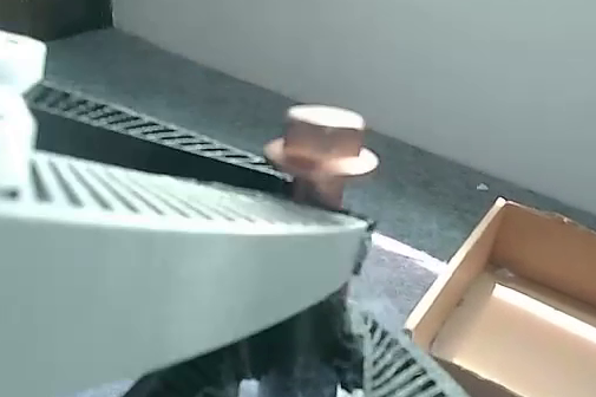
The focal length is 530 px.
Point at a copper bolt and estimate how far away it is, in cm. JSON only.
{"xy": [321, 150], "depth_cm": 8.9}
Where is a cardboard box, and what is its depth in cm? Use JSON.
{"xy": [564, 327], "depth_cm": 32.0}
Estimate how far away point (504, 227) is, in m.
0.35
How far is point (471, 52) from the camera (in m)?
0.46
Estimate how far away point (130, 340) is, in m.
0.06
